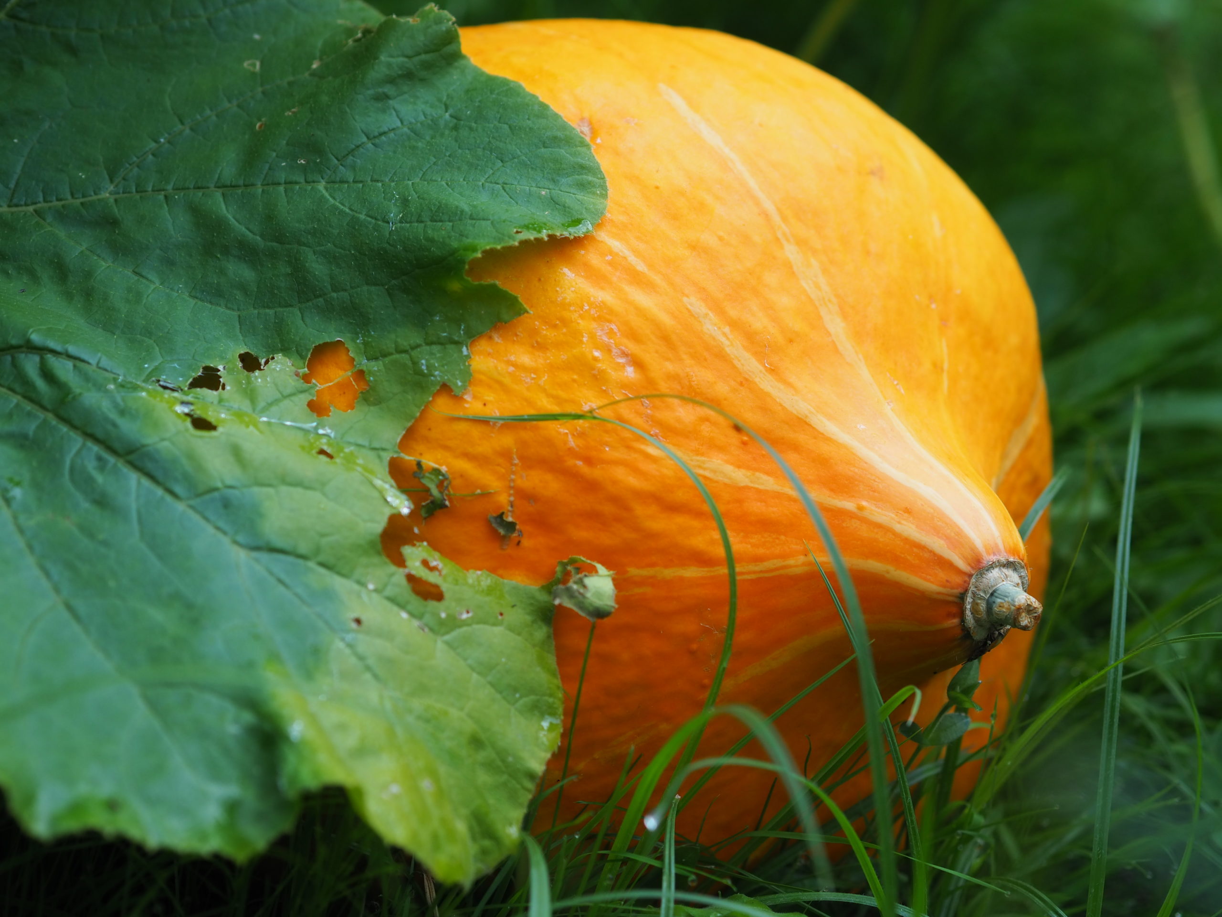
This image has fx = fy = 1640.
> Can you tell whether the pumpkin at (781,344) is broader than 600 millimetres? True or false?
False.
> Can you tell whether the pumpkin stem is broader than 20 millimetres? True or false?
True.
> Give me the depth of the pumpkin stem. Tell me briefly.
The pumpkin stem is at a depth of 503 millimetres.
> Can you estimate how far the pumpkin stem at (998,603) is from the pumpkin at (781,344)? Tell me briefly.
The estimated distance from the pumpkin stem at (998,603) to the pumpkin at (781,344) is 106 millimetres.
